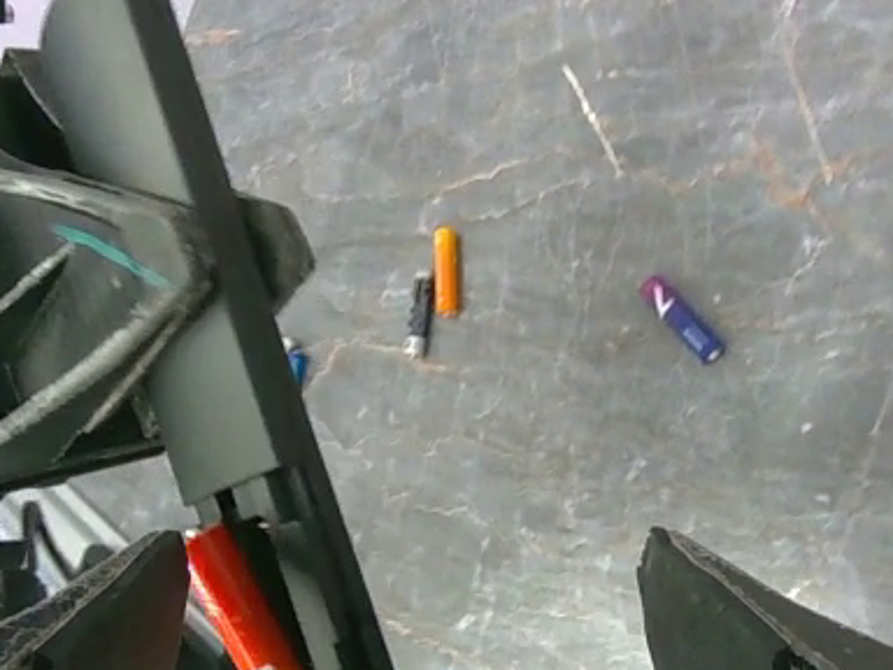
- How far off is the purple-blue battery seen at column 656, row 289 from whoever took this picture? Measure in centimetres. Tell me briefly.
- 36.1 cm, roughly.
- How far off is the orange battery seen at column 445, row 240 from whoever took this picture? Measure in centimetres. Tell me briefly.
- 43.8 cm, roughly.
- How far off is the red-orange battery seen at column 224, row 585 from whoever took this picture? Measure in centimetres. Tell me briefly.
- 15.8 cm, roughly.
- What's the lateral misalignment of the orange battery seen at column 445, row 240 relative to the jaws? Measure in centimetres. Tell me briefly.
- About 1.6 cm to the right.
- Camera view: the red-orange battery seen at column 224, row 585 left or right of the gripper? Answer in a sentence.
- Pretty sure it's left.
